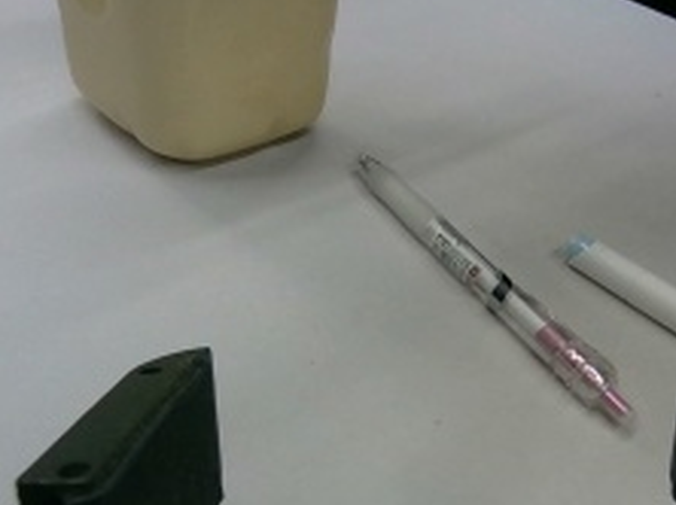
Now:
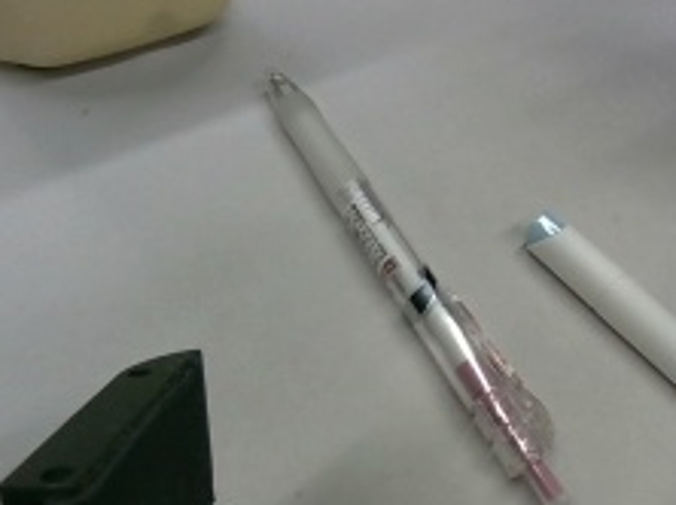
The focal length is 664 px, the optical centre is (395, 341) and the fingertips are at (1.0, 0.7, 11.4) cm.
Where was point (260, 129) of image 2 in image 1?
[355, 194]
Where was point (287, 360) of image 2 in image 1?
[409, 338]
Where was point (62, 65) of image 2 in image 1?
[209, 158]
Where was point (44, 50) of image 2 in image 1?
[202, 142]
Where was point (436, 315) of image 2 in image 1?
[514, 302]
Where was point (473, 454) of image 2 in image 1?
[554, 393]
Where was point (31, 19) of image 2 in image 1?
[200, 122]
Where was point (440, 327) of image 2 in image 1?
[517, 309]
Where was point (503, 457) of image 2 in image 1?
[580, 391]
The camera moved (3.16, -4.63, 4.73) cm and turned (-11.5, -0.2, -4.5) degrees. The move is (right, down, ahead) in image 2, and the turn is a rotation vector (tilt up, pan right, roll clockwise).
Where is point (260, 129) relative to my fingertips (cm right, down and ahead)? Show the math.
In image 1: (355, 194)
Lens distortion: small
Without the rotation = (355, 194) rotated by (11.5, 0.2, 4.5) degrees = (373, 43)
Shift in x = 373 - 260 = 113 px
Pixels from centre = 373 - 395 = -22 px
Depth = (focal length * move right - pixels from centre * move ahead) / shift = (664 * 3.16 - (-22) * 4.73) / 113 = (2098.24 - (-104.06)) / 113 = 2202.3 / 113 = 19.5 cm
Right of the camera = (x - centre x) * depth / focal length = (260 - 395) * 19.5 / 664 = -4.0 cm
Down from the camera = (y - centre y) * depth / focal length = (129 - 341) * 19.5 / 664 = -6.2 cm
Offset = (right, down, depth) - fingertips = (-4.0, -6.2, 19.5) - (1.0, 0.7, 11.4) = (-5.0, -6.9, 8.1) cm
If I closed now, would that point be between the fingertips? no
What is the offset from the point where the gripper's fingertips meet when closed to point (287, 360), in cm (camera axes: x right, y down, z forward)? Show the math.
In image 1: (409, 338)
Lens distortion: small
Without the rotation = (409, 338) rotated by (11.5, 0.2, 4.5) degrees = (417, 204)
Shift in y = 204 - 360 = -156 px
Pixels from centre = 204 - 341 = -137 px
Depth = (focal length * move down - pixels from centre * move ahead) / shift = (664 * (-4.63) - (-137) * 4.73) / (-156) = (-3074.32 - (-648.01)) / (-156) = -2426.31 / (-156) = 15.6 cm
Right of the camera = (x - centre x) * depth / focal length = (287 - 395) * 15.6 / 664 = -2.5 cm
Down from the camera = (y - centre y) * depth / focal length = (360 - 341) * 15.6 / 664 = 0.4 cm
Offset = (right, down, depth) - fingertips = (-2.5, 0.4, 15.6) - (1.0, 0.7, 11.4) = (-3.5, -0.3, 4.2) cm
If I closed now, would that point be between the fingertips? no
